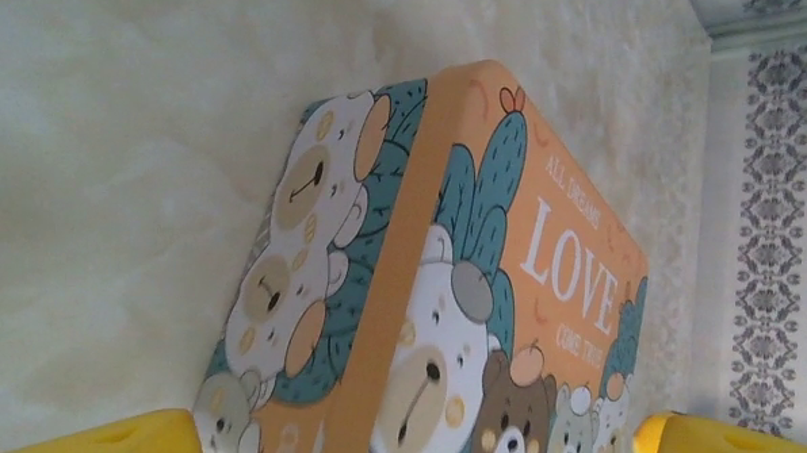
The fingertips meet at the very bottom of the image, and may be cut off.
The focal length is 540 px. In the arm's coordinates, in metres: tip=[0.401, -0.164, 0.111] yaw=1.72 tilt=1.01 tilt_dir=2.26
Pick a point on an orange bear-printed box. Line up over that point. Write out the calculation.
Orange bear-printed box: at (423, 367)
Going straight down, the gripper lands at: (160, 364)
Offset right in the image ≈ 0.025 m
Offset up in the image ≈ 0.005 m
Image right, in the arm's axes = (cos(yaw), sin(yaw)) = (cos(1.72), sin(1.72)) = (-0.149, 0.989)
Image up, in the arm's axes = (-sin(yaw), cos(yaw)) = (-0.989, -0.149)
Move = offset right × image right + offset up × image up = 0.025 × (-0.149, 0.989) + 0.005 × (-0.989, -0.149) = (-0.009, 0.024) m
New position = tip + move = (0.401, -0.164) + (-0.009, 0.024) = (0.392, -0.140) m
Length of the move = √((-0.009)² + 0.024²) = 0.026 m
Lined up before the move (within 0.02 m)? 0.026 ≥ 0.02, so no
